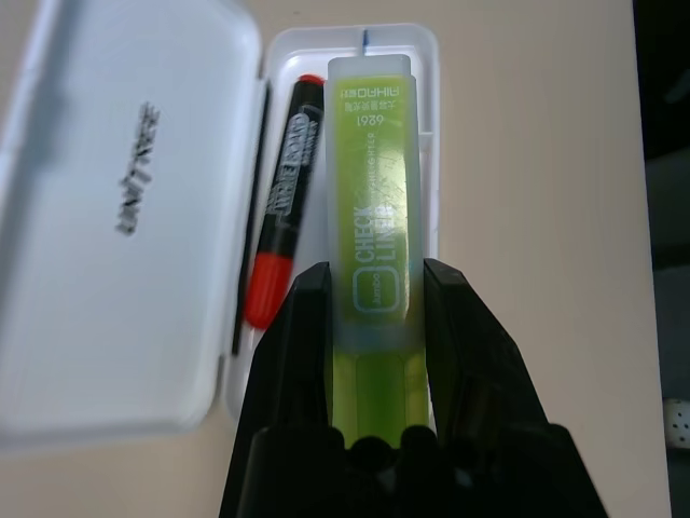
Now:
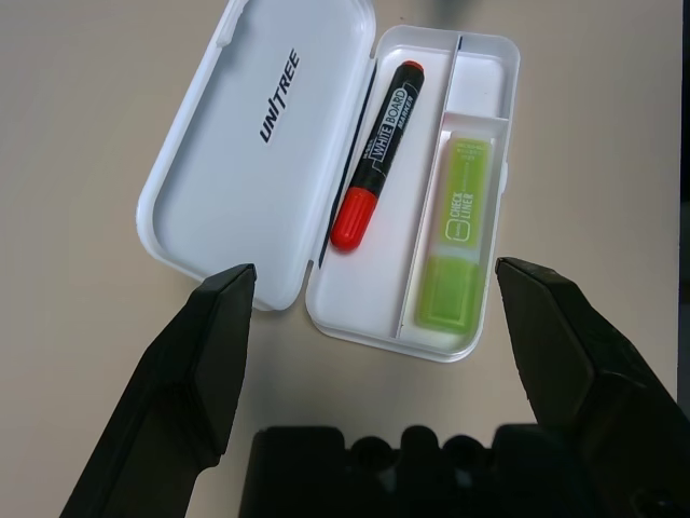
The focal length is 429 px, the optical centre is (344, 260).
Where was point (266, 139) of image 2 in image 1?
[129, 231]
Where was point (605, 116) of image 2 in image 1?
[549, 101]
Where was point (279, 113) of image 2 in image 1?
[144, 191]
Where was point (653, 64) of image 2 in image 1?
[599, 24]
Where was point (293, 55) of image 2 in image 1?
[150, 110]
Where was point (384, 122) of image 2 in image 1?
[285, 162]
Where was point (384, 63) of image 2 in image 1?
[281, 77]
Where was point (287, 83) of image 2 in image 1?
[147, 149]
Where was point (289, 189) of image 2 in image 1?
[176, 279]
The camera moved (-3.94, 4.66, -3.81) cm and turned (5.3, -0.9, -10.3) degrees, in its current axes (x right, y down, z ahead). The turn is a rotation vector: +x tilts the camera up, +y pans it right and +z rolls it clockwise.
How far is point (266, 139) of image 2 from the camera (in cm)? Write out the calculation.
Match in image 1: (129, 231)
Lens distortion: small
With the camera's turn undone = (129, 231) rotated by (-5.3, 0.9, 10.3) degrees = (144, 234)
Disparity in x = 144 - 266 = -122 px
Pixels from centre = 144 - 344 = -200 px
Depth = (focal length × move right - pixels from centre × move ahead) / disparity = (429 × (-3.94) - (-200) × (-3.81)) / (-122) = (-1690.26 - 762) / (-122) = -2452.26 / (-122) = 20.1 cm
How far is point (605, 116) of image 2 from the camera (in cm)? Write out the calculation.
Match in image 1: (549, 101)
Lens distortion: small
With the camera's turn undone = (549, 101) rotated by (-5.3, 0.9, 10.3) degrees = (573, 182)
Disparity in y = 182 - 116 = 66 px
Pixels from centre = 182 - 260 = -78 px
Depth = (focal length × move down - pixels from centre × move ahead) / disparity = (429 × 4.66 - (-78) × (-3.81)) / 66 = (1999.14 - 297.18) / 66 = 1701.96 / 66 = 25.8 cm
